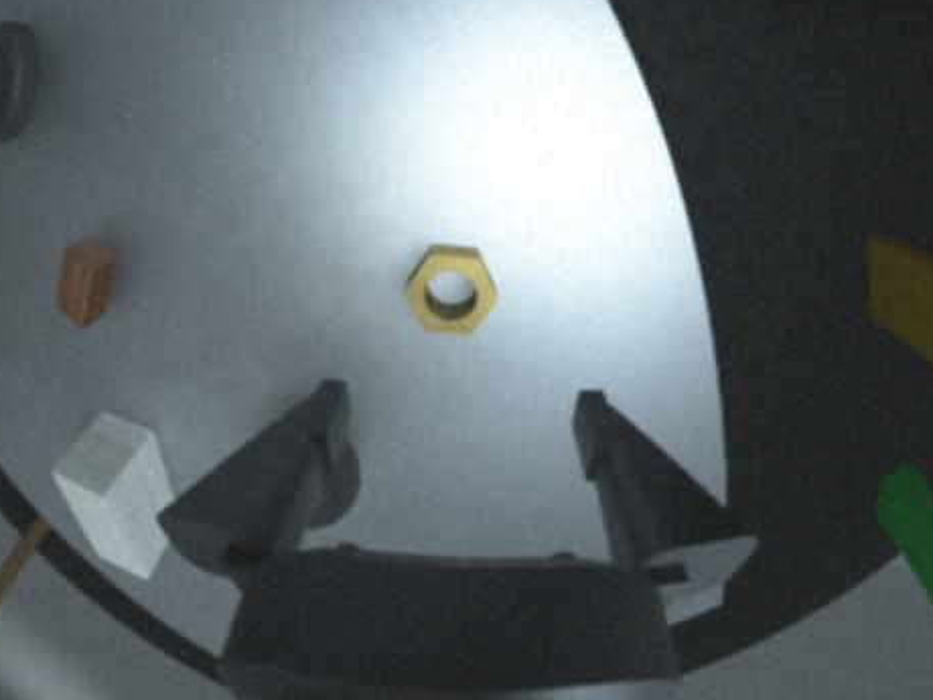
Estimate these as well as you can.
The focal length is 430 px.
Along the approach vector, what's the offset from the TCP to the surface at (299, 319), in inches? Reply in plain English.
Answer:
Ignoring sideways offset, the surface at (299, 319) is ahead of the fingertips along the tool axis by 3.8in.
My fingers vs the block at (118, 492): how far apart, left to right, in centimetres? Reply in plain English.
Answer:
With respect to the gripper tips, the lateral displacement of the block at (118, 492) is 24.2cm to the left.
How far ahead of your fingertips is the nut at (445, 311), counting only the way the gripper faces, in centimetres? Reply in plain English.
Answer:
The nut at (445, 311) lies ahead of the gripper tips, along the gripper axis, by 8.8cm.
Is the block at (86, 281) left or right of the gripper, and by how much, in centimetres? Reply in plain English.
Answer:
Relative to the jaws, the side-to-side position of the block at (86, 281) is 22.4cm to the left.
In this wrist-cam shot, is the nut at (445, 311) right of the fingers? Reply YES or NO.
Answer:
NO
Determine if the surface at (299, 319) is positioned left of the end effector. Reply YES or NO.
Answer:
YES
